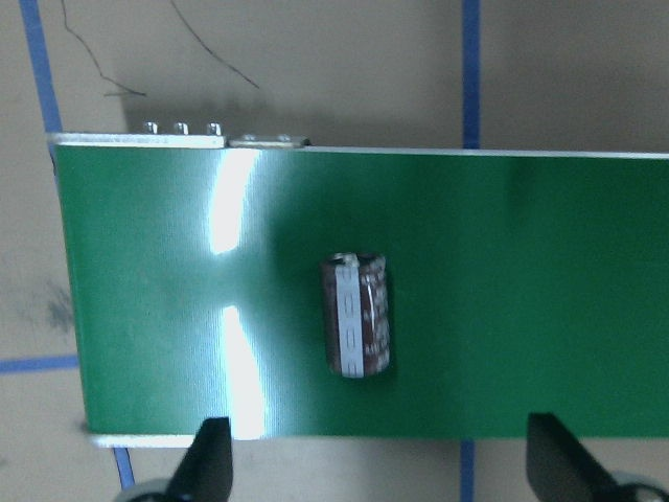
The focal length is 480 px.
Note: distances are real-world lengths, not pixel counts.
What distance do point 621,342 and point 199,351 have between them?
0.681ft

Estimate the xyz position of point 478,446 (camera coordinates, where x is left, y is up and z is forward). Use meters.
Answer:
(-0.095, -0.135, 0.332)

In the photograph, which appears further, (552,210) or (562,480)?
(552,210)

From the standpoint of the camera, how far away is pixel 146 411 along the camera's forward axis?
24.1 cm

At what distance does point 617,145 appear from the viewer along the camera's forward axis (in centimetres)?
28.5

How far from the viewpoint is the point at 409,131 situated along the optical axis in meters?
0.281

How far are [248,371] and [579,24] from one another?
0.854 feet

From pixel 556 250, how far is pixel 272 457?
0.230m

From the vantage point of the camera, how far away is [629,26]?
270mm

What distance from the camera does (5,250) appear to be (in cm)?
29.3

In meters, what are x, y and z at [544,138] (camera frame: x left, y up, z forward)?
(-0.120, 0.066, 0.284)

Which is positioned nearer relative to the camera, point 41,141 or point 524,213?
point 524,213

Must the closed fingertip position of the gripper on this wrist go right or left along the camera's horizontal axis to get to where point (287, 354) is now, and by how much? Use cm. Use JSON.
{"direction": "left", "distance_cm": 3.7}

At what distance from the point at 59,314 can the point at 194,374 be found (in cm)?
12.5

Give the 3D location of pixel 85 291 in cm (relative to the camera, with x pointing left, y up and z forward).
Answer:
(12.0, -1.9, 22.8)

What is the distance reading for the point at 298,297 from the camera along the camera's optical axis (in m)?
0.231

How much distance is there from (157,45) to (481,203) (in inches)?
7.70

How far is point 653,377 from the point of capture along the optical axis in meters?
0.242

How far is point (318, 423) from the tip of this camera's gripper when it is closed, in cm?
9.1

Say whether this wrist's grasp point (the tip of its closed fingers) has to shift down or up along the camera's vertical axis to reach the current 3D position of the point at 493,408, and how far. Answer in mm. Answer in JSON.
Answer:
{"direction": "down", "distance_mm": 21}

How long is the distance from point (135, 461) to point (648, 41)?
0.414 m

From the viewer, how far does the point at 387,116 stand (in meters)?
0.279

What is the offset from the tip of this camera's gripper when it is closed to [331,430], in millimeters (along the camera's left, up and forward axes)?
(15, -33, 85)

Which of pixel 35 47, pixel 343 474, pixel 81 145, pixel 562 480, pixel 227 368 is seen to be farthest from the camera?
pixel 343 474

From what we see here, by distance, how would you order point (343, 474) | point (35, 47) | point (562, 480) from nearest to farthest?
point (562, 480)
point (35, 47)
point (343, 474)

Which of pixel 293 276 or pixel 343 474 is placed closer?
pixel 293 276

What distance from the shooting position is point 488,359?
0.782ft
